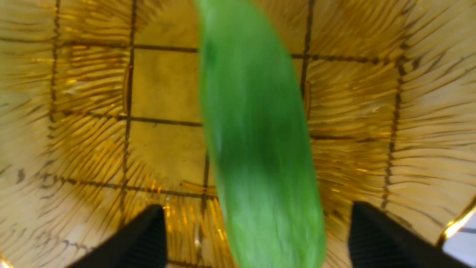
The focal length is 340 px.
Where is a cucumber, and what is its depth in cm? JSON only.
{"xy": [260, 149], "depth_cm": 16.6}
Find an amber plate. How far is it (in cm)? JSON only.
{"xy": [74, 111], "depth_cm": 19.1}
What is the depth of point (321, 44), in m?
0.170
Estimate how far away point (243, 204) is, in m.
0.170
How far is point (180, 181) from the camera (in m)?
0.186
